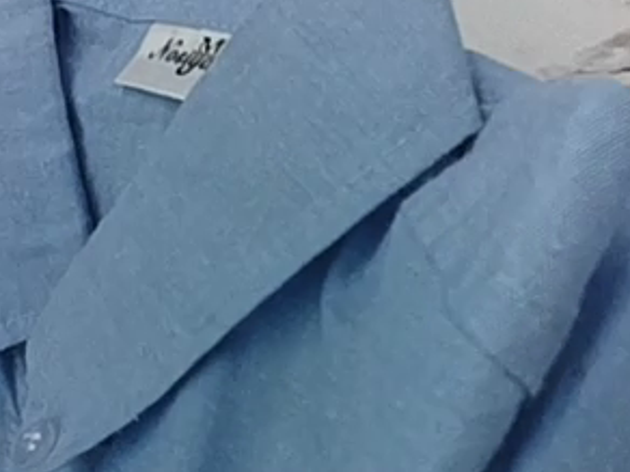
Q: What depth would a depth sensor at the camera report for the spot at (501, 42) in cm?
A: approx. 30.5 cm
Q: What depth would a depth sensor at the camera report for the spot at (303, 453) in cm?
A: approx. 12.0 cm
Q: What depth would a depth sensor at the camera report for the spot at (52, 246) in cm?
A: approx. 16.6 cm
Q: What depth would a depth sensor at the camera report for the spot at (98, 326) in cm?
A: approx. 14.8 cm
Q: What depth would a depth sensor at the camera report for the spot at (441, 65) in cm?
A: approx. 11.8 cm
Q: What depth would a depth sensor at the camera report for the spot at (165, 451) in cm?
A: approx. 13.5 cm
